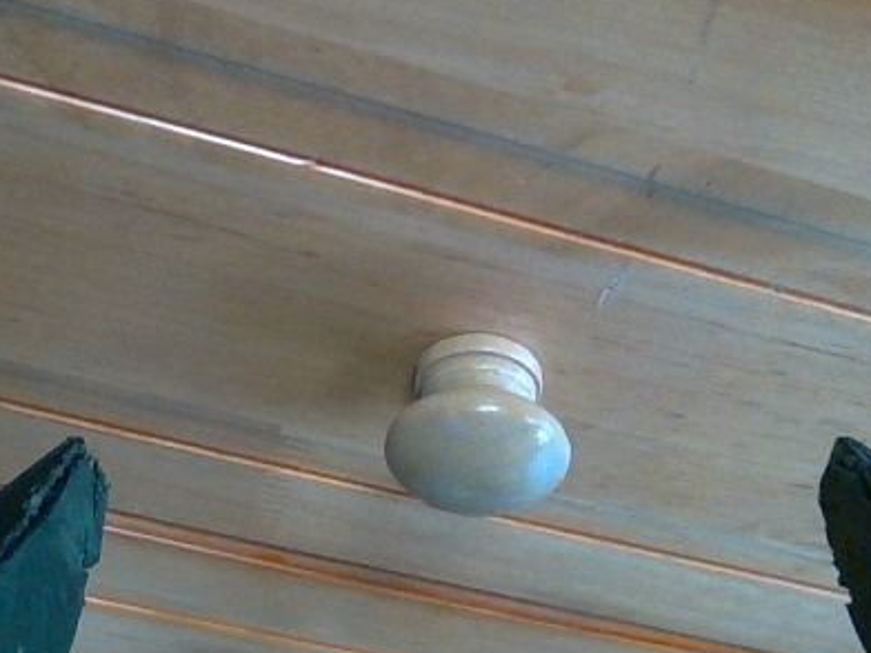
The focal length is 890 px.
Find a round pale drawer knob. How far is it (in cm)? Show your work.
Position in the image: (474, 449)
Edge pixels: (452, 509), (523, 346)
Span in pixels = √((523 - 452)² + (509 - 346)²) = 178 px
True span ≈ 2.5 cm
Distance from the camera = focal length × true span / span in pixels = 890 × 2.5 / 178 = 12.5 cm
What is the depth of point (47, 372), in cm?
14.4
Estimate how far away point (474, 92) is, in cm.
9.8
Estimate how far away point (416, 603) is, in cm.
19.1
